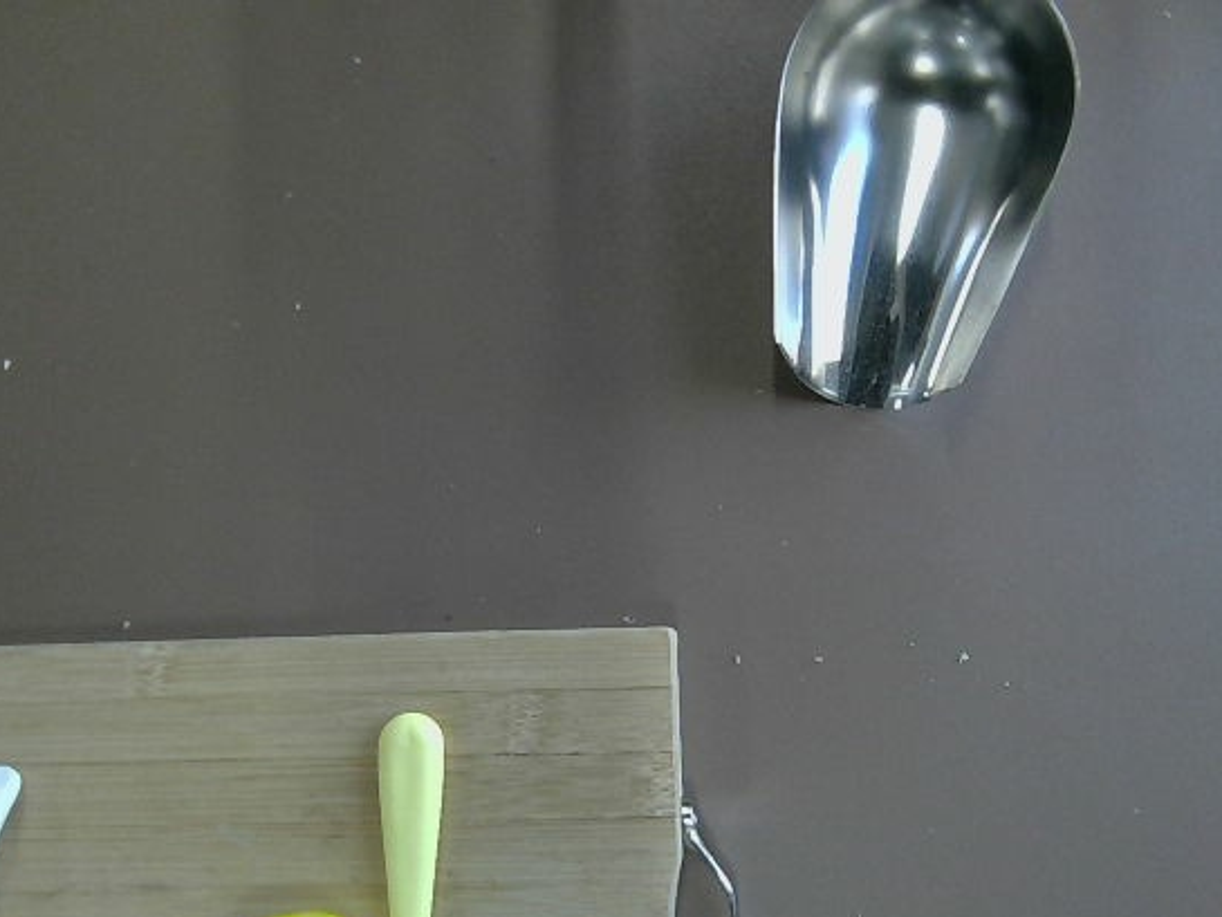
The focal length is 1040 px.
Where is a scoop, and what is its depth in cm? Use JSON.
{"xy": [927, 191], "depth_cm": 35.4}
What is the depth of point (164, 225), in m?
0.390
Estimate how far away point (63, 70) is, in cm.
39.4
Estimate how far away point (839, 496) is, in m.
0.375
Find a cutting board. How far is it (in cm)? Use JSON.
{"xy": [258, 763], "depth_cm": 36.3}
